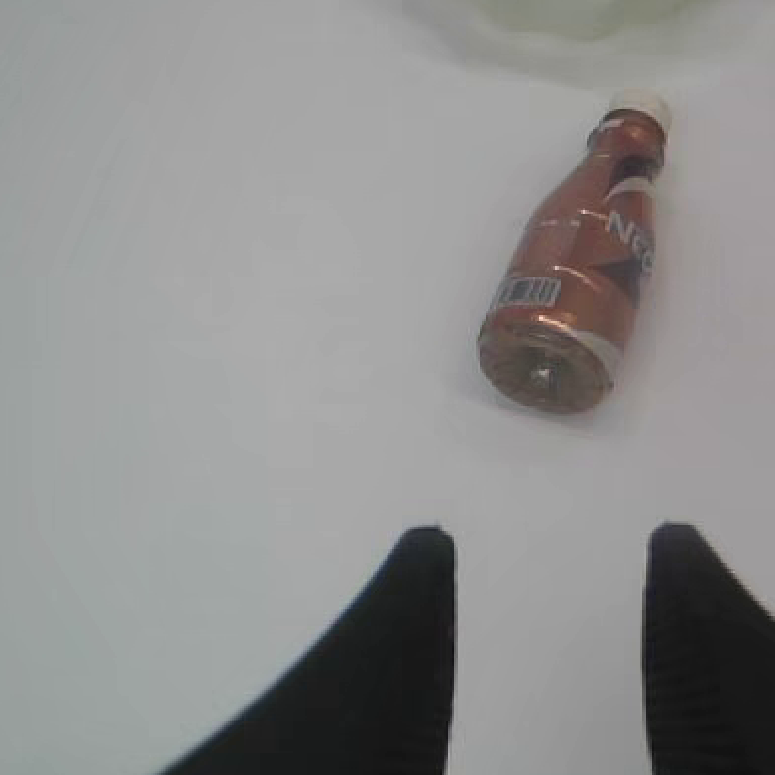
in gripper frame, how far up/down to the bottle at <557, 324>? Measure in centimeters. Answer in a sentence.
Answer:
The up/down move of the end effector in its own frame that lines it up with the bottle at <557, 324> is 5.2 centimeters down.
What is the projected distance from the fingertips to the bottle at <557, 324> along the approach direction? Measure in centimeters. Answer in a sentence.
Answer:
The approach depth from the fingertips to the bottle at <557, 324> is about 24.2 centimeters.
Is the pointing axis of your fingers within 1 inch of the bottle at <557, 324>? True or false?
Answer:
False.
